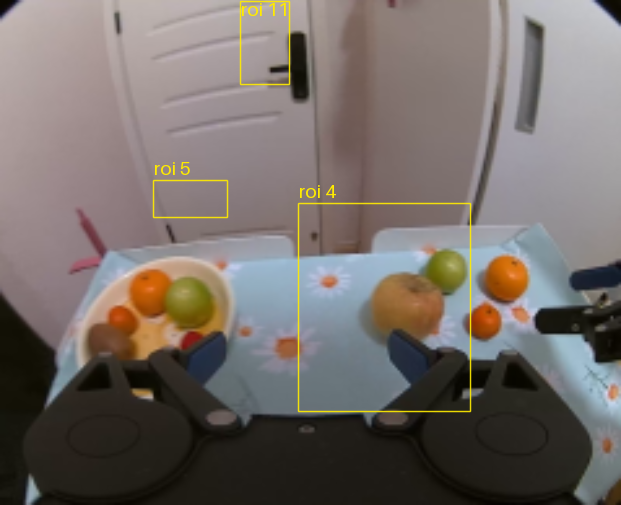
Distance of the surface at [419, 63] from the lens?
The scene depth at the surface at [419, 63] is 459 mm.
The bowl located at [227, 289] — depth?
Measured from the camera, the bowl located at [227, 289] is 300 mm away.
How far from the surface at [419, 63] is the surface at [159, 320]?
The direct distance between the surface at [159, 320] and the surface at [419, 63] works out to 656 mm.
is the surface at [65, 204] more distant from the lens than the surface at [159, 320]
Yep.
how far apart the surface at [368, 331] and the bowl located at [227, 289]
From the surface at [368, 331] to the bowl located at [227, 289] it is 155 mm.
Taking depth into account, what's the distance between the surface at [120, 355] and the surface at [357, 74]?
As the crow flies, the surface at [120, 355] to the surface at [357, 74] is 1125 mm.
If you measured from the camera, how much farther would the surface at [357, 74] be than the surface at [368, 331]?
Depth-wise, the surface at [357, 74] exceeds the surface at [368, 331] by 610 mm.
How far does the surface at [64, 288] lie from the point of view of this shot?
The surface at [64, 288] lies at roughly 661 mm from the camera.
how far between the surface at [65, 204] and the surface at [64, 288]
The segment joining the surface at [65, 204] and the surface at [64, 288] has a length of 265 mm.
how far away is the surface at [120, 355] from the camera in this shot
Relative to the camera, the surface at [120, 355] sits at a depth of 239 mm.
